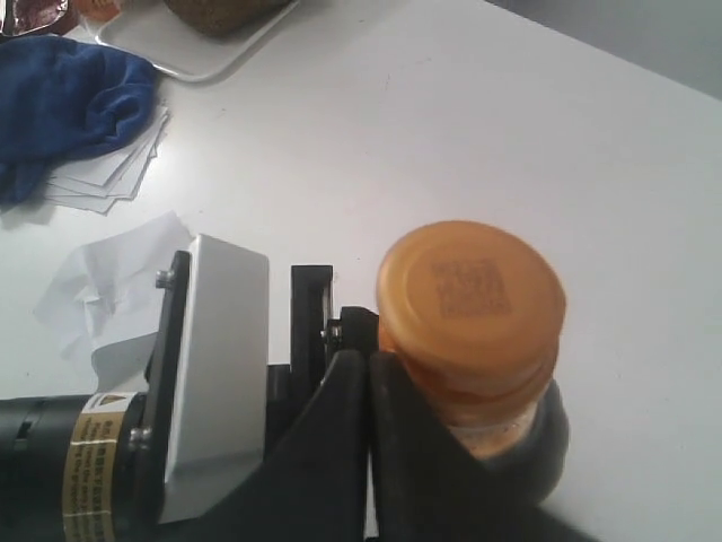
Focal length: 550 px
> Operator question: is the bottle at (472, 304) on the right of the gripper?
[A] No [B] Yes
[B]
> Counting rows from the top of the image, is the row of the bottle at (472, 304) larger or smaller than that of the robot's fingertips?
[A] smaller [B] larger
[A]
